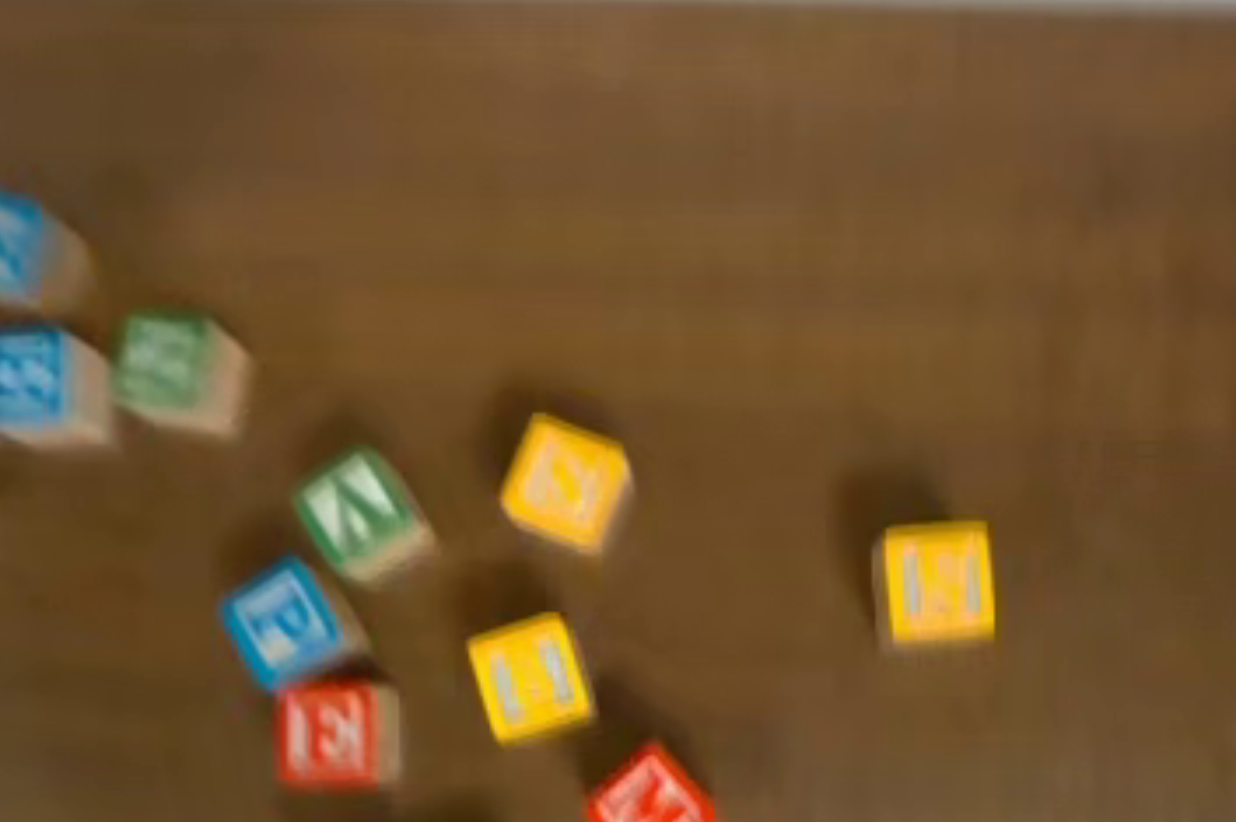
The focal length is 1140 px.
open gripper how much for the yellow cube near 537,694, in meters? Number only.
0.032

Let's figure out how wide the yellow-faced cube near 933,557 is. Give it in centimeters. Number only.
3.2

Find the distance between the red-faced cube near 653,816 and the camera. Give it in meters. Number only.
0.335

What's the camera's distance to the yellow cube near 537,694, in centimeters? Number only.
34.3

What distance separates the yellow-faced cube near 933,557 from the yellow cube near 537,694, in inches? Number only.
4.9

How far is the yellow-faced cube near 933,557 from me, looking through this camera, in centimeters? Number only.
33.5

